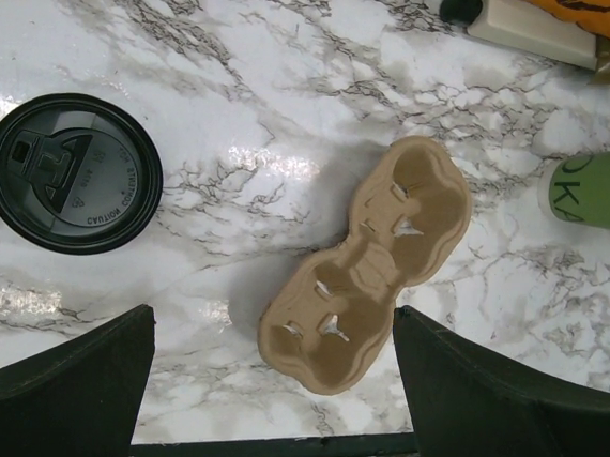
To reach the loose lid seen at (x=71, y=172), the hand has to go left.
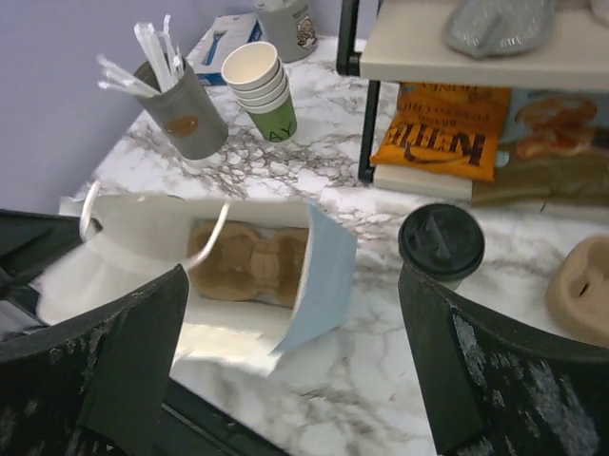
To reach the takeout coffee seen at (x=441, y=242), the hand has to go right.
